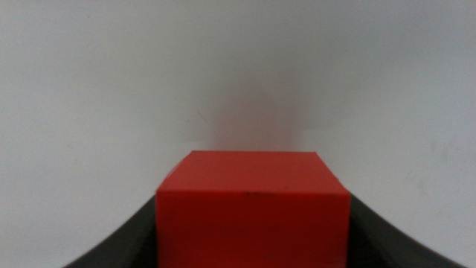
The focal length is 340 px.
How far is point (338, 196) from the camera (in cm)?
9.8
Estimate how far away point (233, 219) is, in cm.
9.6
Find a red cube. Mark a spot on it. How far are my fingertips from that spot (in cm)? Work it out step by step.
Where the fingertips would meet: pixel (253, 226), depth ≈ 11.9 cm
Red cube: pixel (253, 205), depth ≈ 9.5 cm
Forward = object depth − fingertip depth = 9.5 − 11.9 = -2.4 cm
Right of the fingertips ≈ -0.1 cm
Down from the fingertips ≈ -1.2 cm
Straight-line distance = √(forward² + right² + down²) = √((-2.4)² + (-0.1)² + (-1.2)²) = 2.7 cm
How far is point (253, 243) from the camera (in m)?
0.097
